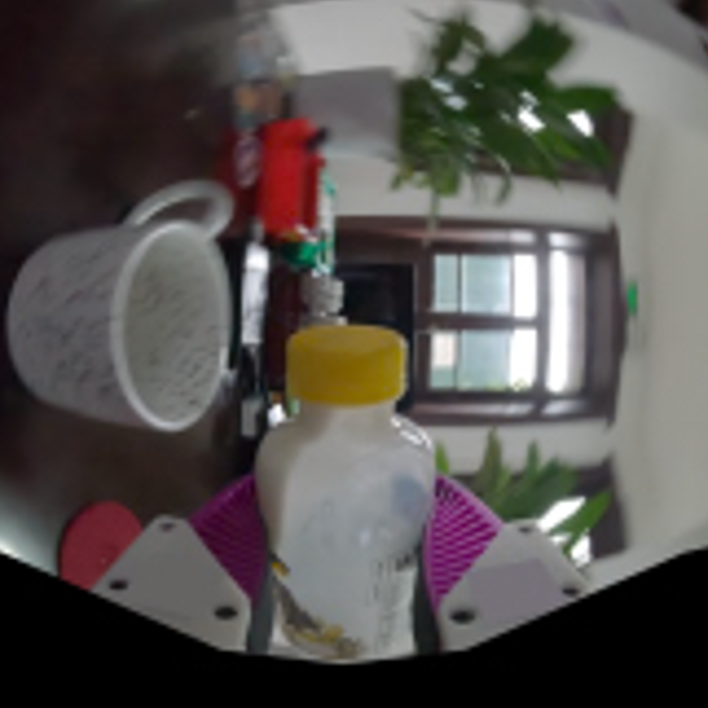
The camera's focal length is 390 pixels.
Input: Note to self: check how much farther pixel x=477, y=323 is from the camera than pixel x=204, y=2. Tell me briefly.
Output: 323.7 centimetres farther.
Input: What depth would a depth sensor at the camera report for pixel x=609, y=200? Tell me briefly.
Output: 281.0 centimetres.
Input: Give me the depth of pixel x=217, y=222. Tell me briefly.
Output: It's 18.7 centimetres away.
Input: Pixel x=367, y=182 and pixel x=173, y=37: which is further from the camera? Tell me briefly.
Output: The farther one is pixel x=367, y=182.
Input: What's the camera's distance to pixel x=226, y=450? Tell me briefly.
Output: 36.7 centimetres or so.
